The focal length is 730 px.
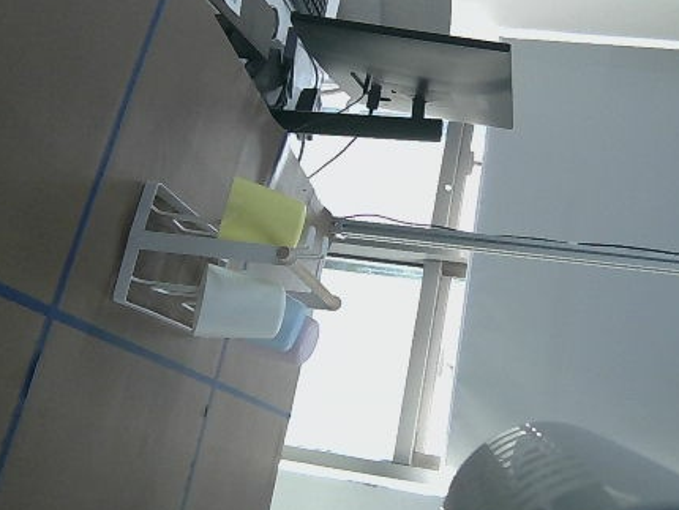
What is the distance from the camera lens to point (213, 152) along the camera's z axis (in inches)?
37.12

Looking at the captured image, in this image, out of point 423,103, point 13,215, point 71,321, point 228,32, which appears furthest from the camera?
point 423,103

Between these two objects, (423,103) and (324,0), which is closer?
(423,103)

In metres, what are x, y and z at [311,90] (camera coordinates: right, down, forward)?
(-0.057, -0.343, 1.530)

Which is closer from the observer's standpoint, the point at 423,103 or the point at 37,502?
the point at 37,502

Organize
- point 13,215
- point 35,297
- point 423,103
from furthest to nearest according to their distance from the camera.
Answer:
point 423,103, point 35,297, point 13,215

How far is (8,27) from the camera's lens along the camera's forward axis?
0.57 metres

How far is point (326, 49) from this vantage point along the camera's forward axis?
1123 mm

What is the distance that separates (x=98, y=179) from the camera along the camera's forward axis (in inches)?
27.96

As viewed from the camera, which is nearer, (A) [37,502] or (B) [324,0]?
(A) [37,502]

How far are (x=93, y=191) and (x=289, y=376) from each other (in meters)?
0.72

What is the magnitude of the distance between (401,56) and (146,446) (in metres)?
0.63

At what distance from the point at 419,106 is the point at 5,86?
802 mm

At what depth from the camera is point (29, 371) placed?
2.128 feet

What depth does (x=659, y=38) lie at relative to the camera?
271.8cm

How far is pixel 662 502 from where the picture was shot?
192 millimetres

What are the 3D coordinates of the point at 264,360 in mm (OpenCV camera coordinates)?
(-121, 172, 1217)

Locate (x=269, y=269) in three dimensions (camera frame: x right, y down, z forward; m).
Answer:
(-0.075, 0.015, 0.799)

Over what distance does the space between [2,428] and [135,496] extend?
271 millimetres

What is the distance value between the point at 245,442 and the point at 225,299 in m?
0.52

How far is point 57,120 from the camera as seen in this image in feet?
2.10

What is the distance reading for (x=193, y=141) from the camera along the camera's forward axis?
0.88m

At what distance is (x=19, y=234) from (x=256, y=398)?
25.78 inches
